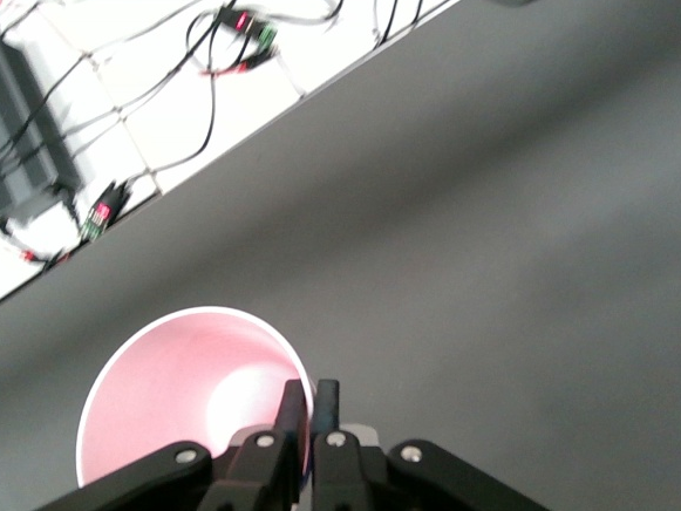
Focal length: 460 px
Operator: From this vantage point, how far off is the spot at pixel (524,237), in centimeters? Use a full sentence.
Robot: Along the camera's viewing axis, the spot at pixel (524,237) is 53.0 cm out.
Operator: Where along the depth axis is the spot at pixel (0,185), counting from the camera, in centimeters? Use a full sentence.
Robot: The spot at pixel (0,185) lies at roughly 61.5 cm from the camera.
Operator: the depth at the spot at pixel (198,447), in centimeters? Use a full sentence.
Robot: From where the picture was taken, the spot at pixel (198,447) is about 11.5 cm away.
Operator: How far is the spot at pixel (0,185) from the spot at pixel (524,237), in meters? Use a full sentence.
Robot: Measured in 3D, the distance from the spot at pixel (0,185) to the spot at pixel (524,237) is 0.695 m.
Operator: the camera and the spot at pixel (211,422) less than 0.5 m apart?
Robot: Yes.
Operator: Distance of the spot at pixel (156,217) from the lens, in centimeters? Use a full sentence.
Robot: From where the picture was taken, the spot at pixel (156,217) is about 61.8 cm away.
